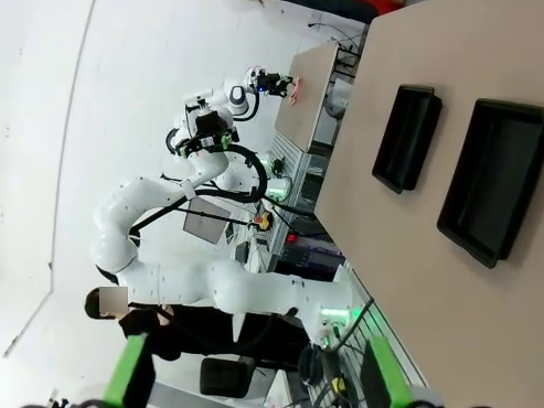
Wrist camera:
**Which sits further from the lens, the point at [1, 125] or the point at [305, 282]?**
the point at [1, 125]

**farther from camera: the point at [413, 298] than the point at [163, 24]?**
no

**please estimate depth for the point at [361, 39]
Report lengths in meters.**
about 3.46 m

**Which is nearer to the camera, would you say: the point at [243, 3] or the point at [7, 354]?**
the point at [7, 354]

